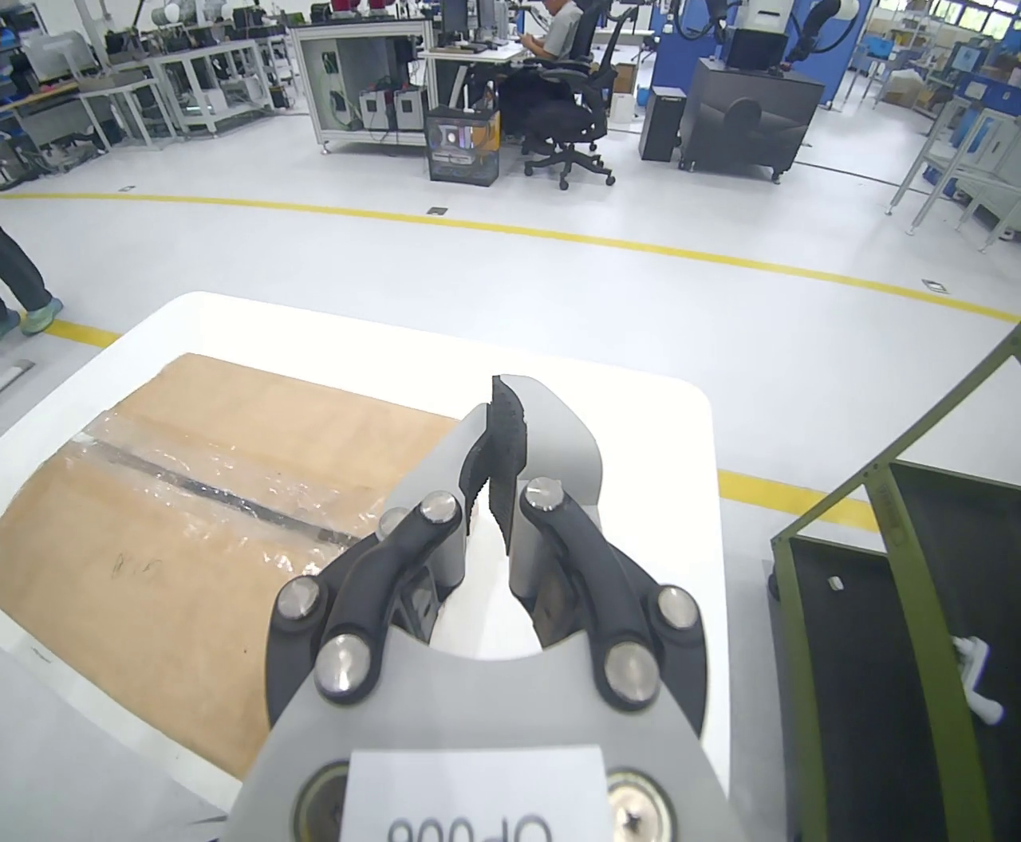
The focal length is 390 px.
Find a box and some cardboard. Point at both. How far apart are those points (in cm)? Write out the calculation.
Box: pixel (463, 141), depth ≈ 251.3 cm
Cardboard: pixel (147, 583), depth ≈ 22.4 cm
Offset across the image ≈ 188.9 cm
Depth offset = 251.3 − 22.4 = 228.9 cm
Straight-line distance = √(offset across the image² + depth offset²) = √(188.9² + 228.9²) = 296.8 cm
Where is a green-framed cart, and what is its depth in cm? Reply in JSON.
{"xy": [873, 714], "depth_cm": 65.2}
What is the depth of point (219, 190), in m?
2.673
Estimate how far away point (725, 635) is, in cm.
34.5
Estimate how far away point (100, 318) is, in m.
1.690
